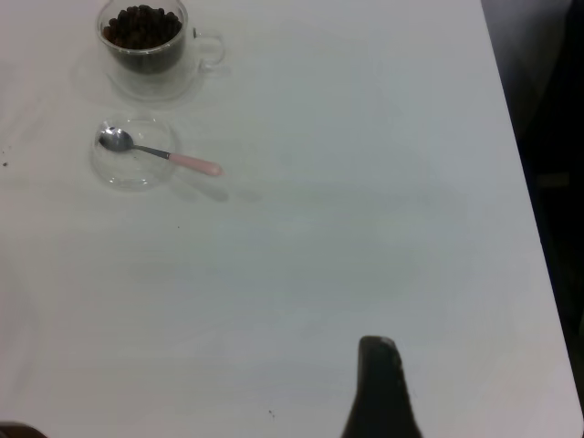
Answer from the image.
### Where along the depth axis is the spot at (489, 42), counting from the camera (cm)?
approx. 63.2 cm

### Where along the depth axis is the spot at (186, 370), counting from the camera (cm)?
approx. 44.9 cm

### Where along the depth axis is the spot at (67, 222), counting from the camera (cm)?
approx. 50.4 cm

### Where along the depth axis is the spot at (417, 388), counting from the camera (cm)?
approx. 45.0 cm

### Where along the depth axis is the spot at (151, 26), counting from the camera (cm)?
approx. 54.2 cm

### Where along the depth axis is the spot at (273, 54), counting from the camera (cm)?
approx. 61.1 cm

